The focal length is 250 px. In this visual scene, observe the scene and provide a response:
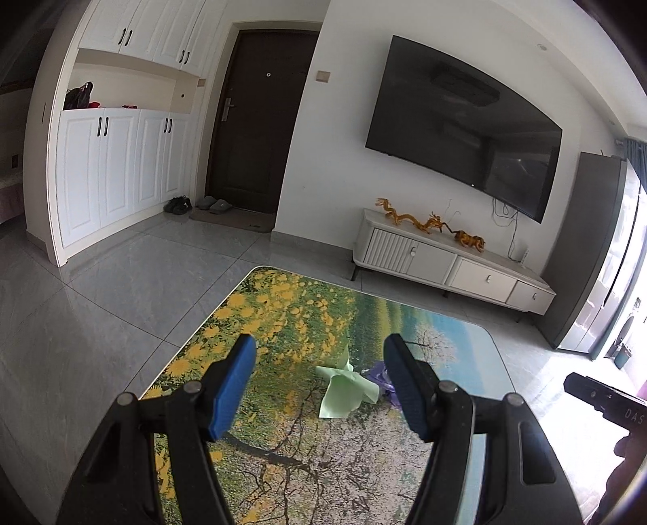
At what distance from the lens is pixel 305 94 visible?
1.354 m

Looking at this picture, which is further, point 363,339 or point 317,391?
point 363,339

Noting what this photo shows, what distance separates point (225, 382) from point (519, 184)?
2.074 meters

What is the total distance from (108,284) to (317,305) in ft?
4.029

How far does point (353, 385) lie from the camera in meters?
0.271

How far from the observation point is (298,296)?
476 millimetres

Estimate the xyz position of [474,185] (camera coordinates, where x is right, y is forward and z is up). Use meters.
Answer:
(1.067, 1.396, 0.601)

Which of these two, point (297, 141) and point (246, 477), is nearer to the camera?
point (246, 477)

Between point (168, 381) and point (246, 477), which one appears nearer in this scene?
point (246, 477)

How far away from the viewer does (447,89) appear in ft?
3.712

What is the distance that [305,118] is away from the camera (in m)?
1.427

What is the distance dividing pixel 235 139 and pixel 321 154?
1131 millimetres

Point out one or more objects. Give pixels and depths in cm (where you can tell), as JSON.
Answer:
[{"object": "crumpled light green paper", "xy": [345, 390], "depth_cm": 26.9}, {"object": "dark door", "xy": [255, 121], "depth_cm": 198.0}, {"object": "purple plastic wad", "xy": [379, 374]}, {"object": "table", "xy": [283, 323], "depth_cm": 40.0}]

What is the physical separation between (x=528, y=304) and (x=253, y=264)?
2.125 meters

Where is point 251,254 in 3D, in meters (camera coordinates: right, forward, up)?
(-0.452, 1.596, 0.118)

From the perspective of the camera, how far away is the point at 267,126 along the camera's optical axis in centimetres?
198.3

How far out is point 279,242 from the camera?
1.823 meters

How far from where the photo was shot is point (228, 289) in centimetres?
120.9
